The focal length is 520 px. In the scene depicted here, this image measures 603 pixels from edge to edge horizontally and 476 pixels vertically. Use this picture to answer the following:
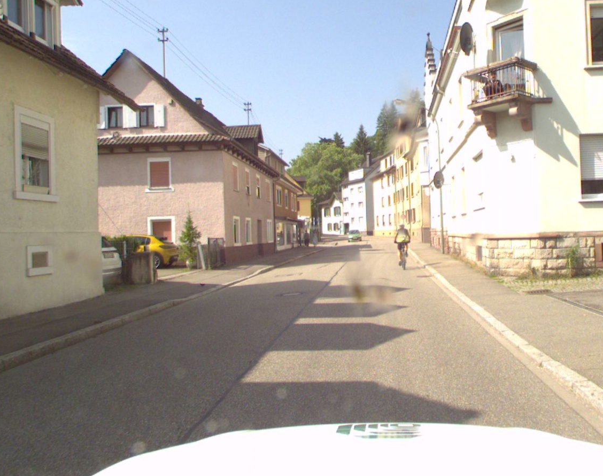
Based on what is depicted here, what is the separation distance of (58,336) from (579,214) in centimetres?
1211

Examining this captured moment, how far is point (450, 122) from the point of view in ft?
77.4

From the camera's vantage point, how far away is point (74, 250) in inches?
507

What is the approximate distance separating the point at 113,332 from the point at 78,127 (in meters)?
5.76

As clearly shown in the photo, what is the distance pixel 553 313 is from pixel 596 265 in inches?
241

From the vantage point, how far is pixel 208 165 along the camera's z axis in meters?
24.5

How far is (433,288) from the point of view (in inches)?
506

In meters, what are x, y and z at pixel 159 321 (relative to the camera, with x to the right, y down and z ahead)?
(-2.69, 1.60, 10.65)

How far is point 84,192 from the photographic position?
1343 cm

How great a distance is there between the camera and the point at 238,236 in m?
27.1

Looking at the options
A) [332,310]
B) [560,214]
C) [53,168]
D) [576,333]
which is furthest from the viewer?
[560,214]

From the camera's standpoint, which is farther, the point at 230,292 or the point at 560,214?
the point at 230,292

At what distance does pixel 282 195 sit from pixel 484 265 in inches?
1033

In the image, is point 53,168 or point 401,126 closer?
point 53,168

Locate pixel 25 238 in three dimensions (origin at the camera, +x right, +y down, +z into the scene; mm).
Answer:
(-5394, -9, 11271)

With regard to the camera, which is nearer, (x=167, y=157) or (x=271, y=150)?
(x=167, y=157)

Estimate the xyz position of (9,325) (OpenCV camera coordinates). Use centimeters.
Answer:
(-502, 151, 995)

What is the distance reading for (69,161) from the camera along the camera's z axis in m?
12.8

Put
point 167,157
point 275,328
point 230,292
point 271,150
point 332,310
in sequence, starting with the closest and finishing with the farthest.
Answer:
point 275,328 → point 332,310 → point 230,292 → point 167,157 → point 271,150

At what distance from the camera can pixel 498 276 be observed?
548 inches

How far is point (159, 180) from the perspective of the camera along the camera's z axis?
24825 mm

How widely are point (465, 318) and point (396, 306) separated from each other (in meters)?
1.79

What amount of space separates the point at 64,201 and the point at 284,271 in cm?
1077
